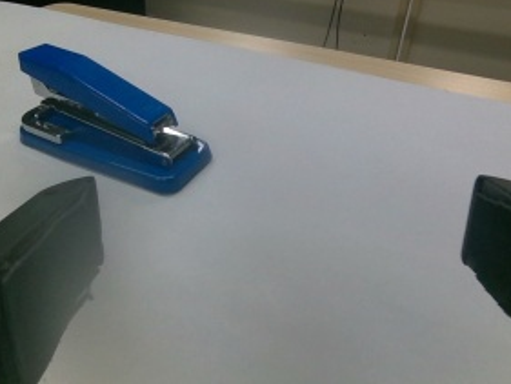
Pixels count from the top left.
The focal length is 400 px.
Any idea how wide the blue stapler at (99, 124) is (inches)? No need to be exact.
Roughly 2 in.
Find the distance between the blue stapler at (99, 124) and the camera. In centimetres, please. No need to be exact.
Roughly 25 cm.
